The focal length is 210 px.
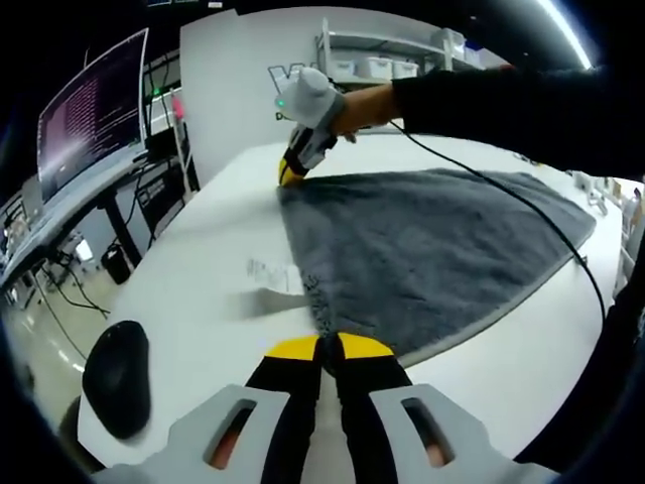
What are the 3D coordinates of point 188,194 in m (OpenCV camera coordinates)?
(-1.691, -0.585, 2.194)

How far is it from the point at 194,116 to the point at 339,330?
2879mm

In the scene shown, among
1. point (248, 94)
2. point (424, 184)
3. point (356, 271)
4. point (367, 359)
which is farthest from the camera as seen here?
point (248, 94)

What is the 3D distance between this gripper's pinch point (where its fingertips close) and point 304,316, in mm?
17

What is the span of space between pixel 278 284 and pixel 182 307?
3.43 inches

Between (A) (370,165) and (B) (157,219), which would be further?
(B) (157,219)

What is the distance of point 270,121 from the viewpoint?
89.42 inches

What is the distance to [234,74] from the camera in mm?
1799

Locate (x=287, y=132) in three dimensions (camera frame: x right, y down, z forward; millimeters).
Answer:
(-486, -1361, 2399)

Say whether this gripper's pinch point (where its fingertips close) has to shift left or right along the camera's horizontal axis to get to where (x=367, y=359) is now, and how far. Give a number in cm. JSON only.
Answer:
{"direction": "right", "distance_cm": 2.0}

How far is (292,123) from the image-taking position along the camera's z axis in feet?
7.715

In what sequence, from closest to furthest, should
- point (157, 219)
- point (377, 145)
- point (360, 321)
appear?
point (360, 321) → point (377, 145) → point (157, 219)

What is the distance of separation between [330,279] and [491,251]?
0.164 m

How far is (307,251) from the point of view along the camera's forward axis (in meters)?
0.194

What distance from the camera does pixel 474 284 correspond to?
0.455ft

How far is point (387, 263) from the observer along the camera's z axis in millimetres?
169

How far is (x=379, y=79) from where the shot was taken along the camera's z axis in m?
1.661

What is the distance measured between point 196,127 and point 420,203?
109.81 inches

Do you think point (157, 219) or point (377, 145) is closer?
point (377, 145)

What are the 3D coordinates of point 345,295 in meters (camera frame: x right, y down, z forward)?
(0.013, 0.038, 0.146)

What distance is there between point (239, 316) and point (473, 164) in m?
0.651

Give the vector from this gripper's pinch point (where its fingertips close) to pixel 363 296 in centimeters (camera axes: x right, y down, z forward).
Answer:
(2.8, -1.3, 1.9)

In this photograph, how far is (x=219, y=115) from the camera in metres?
2.027

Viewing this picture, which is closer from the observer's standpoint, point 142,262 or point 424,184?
point 142,262

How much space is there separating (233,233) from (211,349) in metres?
0.154

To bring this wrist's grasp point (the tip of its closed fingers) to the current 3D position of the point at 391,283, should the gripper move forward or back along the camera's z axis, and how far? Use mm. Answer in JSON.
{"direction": "forward", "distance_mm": 25}

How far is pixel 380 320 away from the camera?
0.126 metres
